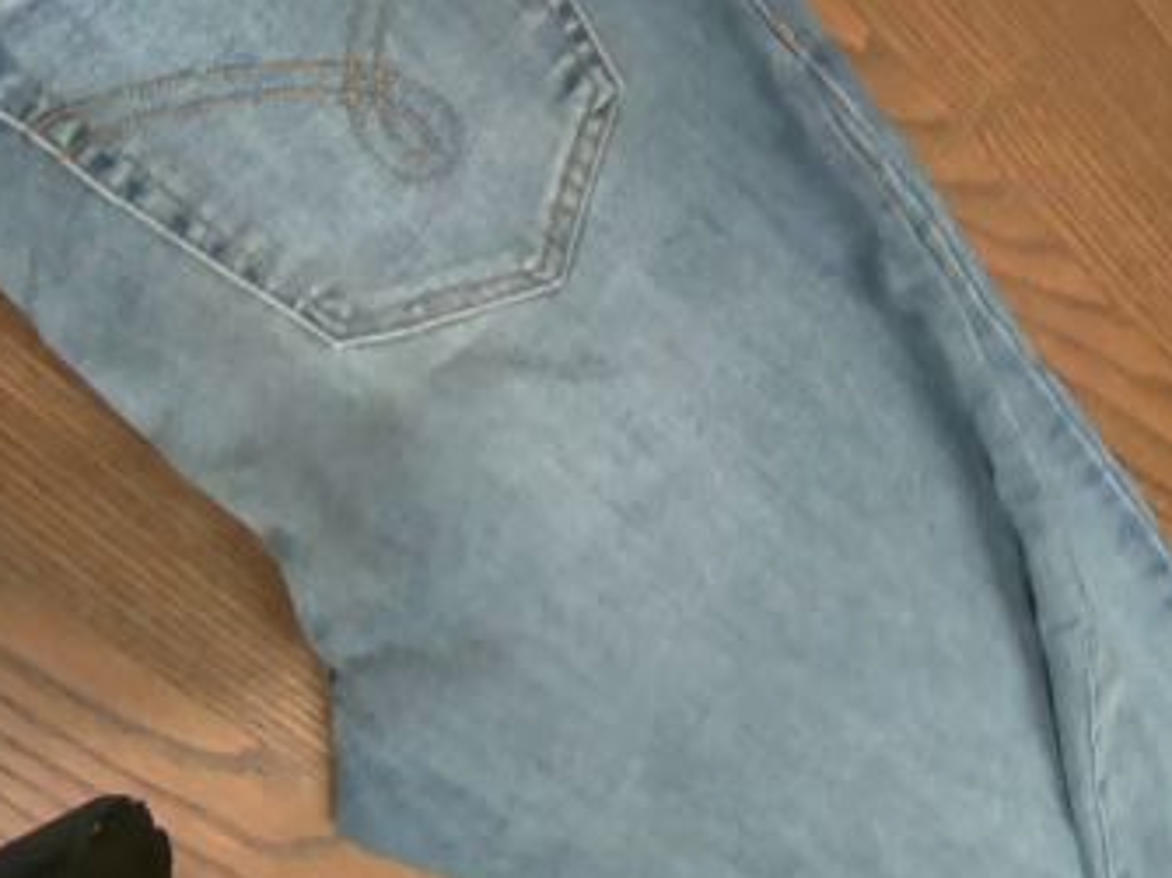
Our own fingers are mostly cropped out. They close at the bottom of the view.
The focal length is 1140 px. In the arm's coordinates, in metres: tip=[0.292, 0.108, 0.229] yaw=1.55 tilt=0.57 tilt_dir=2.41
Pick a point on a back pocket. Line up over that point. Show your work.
Back pocket: pixel (278, 33)
Going straight down, the gripper lands at: (373, 555)
Gap right in the image ≈ -0.026 m
Gap up in the image ≈ 0.139 m
Image right, in the arm's axes = (cos(yaw), sin(yaw)) = (cos(1.55), sin(1.55)) = (0.021, 1.000)
Image up, in the arm's axes = (-sin(yaw), cos(yaw)) = (-1.000, 0.021)
Move = gap right × image right + gap up × image up = -0.026 × (0.021, 1.000) + 0.139 × (-1.000, 0.021) = (-0.140, -0.023) m
Target = tip + move = (0.292, 0.108) + (-0.140, -0.023) = (0.152, 0.085) m
Length of the move = √((-0.140)² + (-0.023)²) = 0.142 m
Lined up before the move (within 0.02 m)? 0.142 ≥ 0.02, so no
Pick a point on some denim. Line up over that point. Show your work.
Denim: pixel (379, 120)
Going straight down, the gripper lands at: (373, 555)
Gap right in the image ≈ 0.001 m
Gap up in the image ≈ 0.119 m
Image right, in the arm's axes = (cos(yaw), sin(yaw)) = (cos(1.55), sin(1.55)) = (0.021, 1.000)
Image up, in the arm's axes = (-sin(yaw), cos(yaw)) = (-1.000, 0.021)
Move = gap right × image right + gap up × image up = 0.001 × (0.021, 1.000) + 0.119 × (-1.000, 0.021) = (-0.119, 0.003) m
Target = tip + move = (0.292, 0.108) + (-0.119, 0.003) = (0.173, 0.111) m
Length of the move = √((-0.119)² + 0.003²) = 0.119 m
Lined up before the move (within 0.02 m)? 0.119 ≥ 0.02, so no
